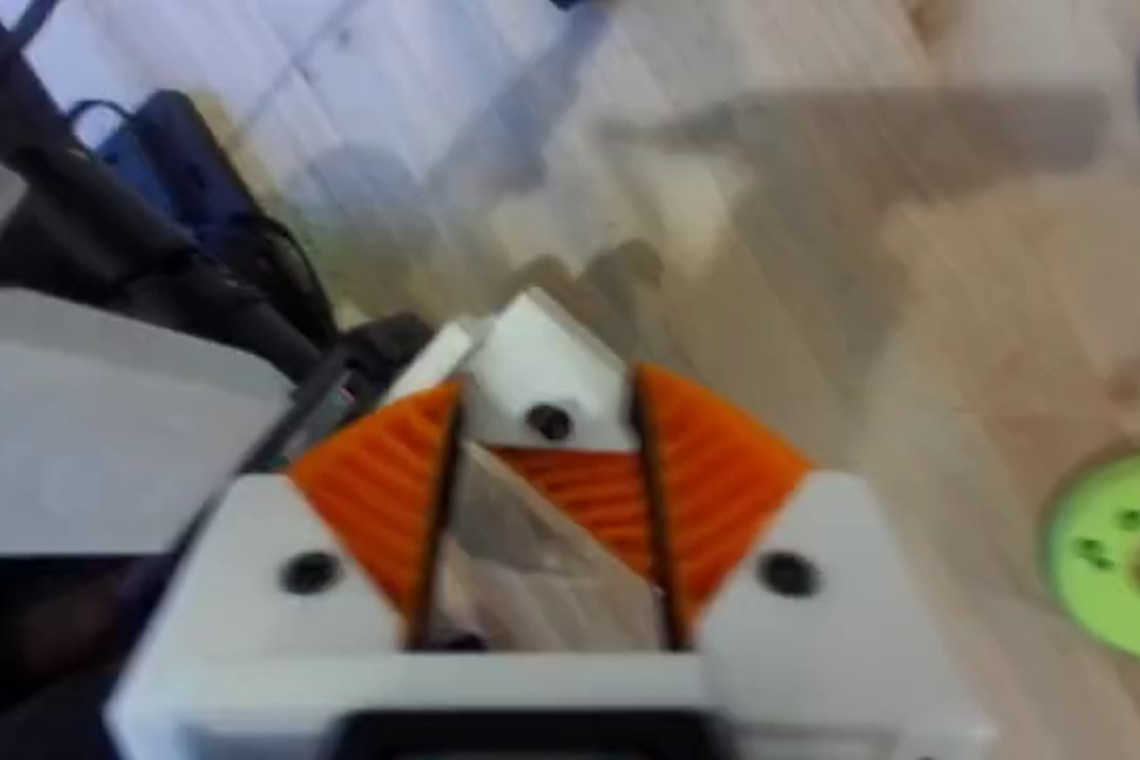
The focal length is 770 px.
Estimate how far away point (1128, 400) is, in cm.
31.3
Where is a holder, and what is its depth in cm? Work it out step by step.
Pixel: (535, 391)
Opposite edges: (551, 296), (551, 446)
Apparent size = 446 - 296 = 150 px
True size ≈ 3.9 cm
Depth = focal length × true size / apparent size = 770 × 3.9 / 150 = 20.0 cm
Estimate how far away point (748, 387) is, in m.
0.352
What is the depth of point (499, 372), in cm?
19.7
